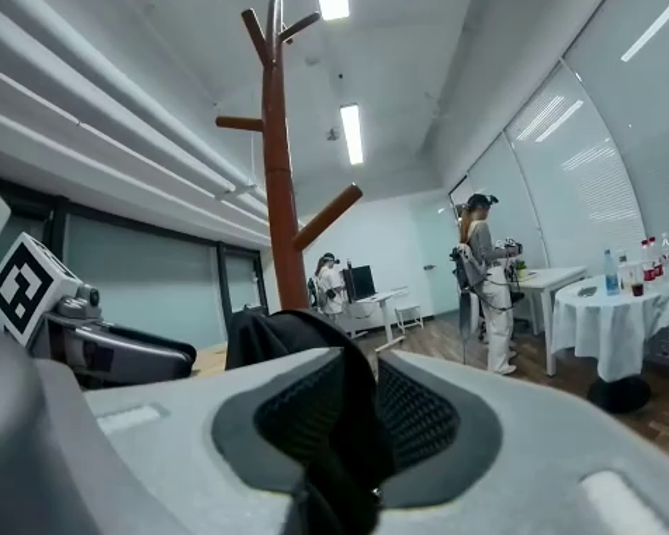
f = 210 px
Prompt: Depth estimate for the spot at pixel (425, 318), please.
Response: approx. 393 centimetres

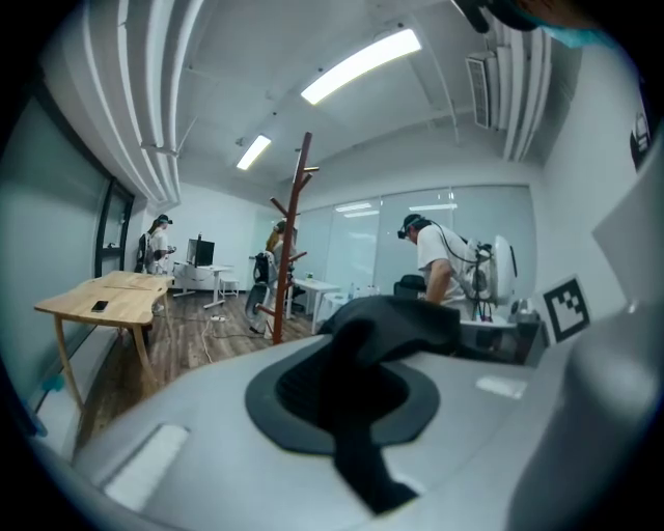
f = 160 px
Prompt: Depth estimate for the spot at pixel (206, 189), please.
Response: approx. 309 centimetres

